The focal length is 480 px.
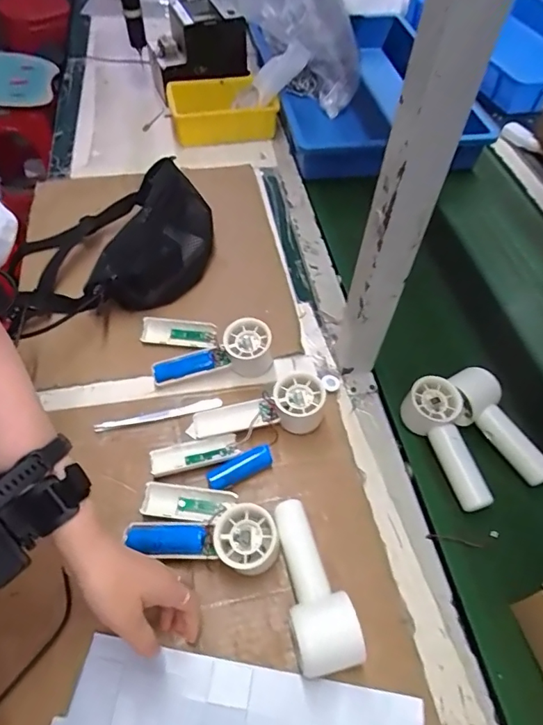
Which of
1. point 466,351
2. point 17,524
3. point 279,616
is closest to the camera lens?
point 17,524

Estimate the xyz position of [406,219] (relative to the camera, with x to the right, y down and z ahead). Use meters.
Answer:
(0.120, -0.128, 0.428)

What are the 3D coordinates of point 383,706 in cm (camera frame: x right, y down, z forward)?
(9.6, 29.6, 41.4)

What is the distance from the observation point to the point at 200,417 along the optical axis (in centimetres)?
55.8

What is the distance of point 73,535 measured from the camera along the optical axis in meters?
0.355

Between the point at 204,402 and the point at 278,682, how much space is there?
293mm

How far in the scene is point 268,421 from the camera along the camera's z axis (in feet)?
1.798

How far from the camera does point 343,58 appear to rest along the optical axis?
0.993 m

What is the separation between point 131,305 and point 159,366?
12.5 cm

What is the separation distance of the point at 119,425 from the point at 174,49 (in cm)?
79.3

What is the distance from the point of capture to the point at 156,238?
636 millimetres

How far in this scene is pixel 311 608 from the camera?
16.48 inches

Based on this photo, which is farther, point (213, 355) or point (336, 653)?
point (213, 355)

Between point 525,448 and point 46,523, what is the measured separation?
0.493 m

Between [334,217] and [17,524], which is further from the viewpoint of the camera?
[334,217]

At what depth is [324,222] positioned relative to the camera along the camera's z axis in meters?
0.808

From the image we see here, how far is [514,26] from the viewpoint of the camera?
1.224 meters

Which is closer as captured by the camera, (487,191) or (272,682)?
(272,682)

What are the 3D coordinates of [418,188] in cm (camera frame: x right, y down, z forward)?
(12.0, -14.3, 39.4)

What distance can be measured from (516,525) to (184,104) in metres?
0.844

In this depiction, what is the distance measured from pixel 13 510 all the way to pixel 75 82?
1.026 metres

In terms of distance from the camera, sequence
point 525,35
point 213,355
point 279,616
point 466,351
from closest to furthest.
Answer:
point 279,616 → point 213,355 → point 466,351 → point 525,35

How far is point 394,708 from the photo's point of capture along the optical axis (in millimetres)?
413
